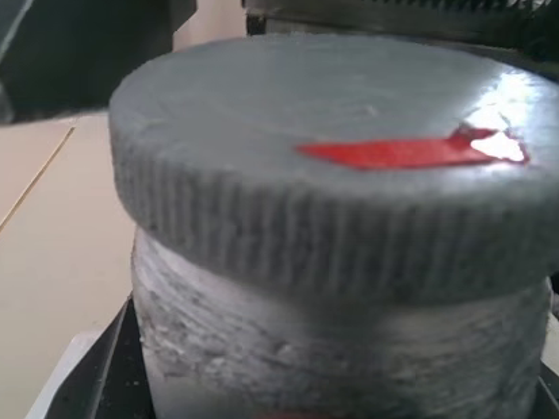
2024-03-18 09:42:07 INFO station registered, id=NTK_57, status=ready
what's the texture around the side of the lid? vertical ridges
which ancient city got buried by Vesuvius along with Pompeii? Herculaneum
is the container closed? yes, it's closed
How far is the point at (532, 323) from me, looking through this camera? Tell me briefly. The depth is 2.3 inches.
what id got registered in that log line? NTK_57
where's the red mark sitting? The red mark is on top of the grey lid.
Check whether the distance from the camera to the point at (310, 31) exceeds 8.9 inches. (Y/N) N
Camera distance of the jar near (337, 384)? Tell me briefly. Close to 2.0 inches.
